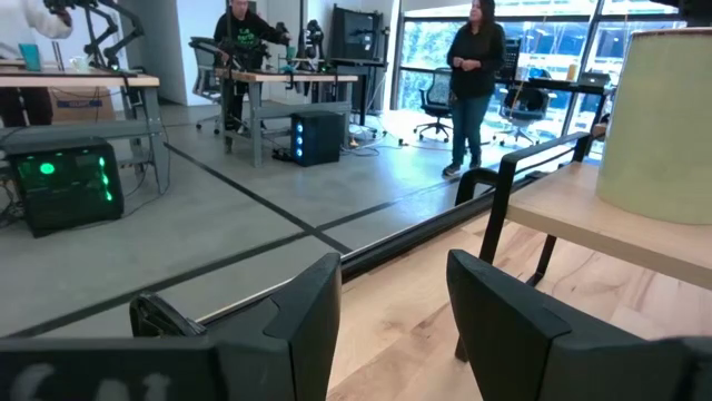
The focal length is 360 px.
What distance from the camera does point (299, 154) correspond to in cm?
341.4

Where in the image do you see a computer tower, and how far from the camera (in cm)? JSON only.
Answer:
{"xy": [67, 183], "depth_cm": 204.6}

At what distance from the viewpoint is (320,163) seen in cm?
354.3

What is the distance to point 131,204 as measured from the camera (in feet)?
8.121

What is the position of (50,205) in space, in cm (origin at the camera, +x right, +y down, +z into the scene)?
(-175.6, 0.8, 202.5)

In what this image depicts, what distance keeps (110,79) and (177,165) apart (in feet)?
3.931

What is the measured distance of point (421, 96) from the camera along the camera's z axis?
4.916 m

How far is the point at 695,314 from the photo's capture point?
0.395 meters

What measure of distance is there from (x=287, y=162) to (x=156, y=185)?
1.210 m

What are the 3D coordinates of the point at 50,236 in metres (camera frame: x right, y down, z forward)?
(-1.756, 0.186, 2.026)

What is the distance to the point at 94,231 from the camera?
6.922 feet

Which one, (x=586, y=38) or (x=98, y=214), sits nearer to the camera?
(x=98, y=214)

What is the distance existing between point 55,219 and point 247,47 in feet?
6.077

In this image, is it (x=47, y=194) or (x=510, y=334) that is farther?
(x=47, y=194)

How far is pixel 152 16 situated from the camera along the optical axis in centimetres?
506.6

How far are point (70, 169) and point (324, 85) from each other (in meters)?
2.226

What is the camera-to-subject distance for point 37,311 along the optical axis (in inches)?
58.68

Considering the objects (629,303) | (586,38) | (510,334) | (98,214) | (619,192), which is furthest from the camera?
(586,38)
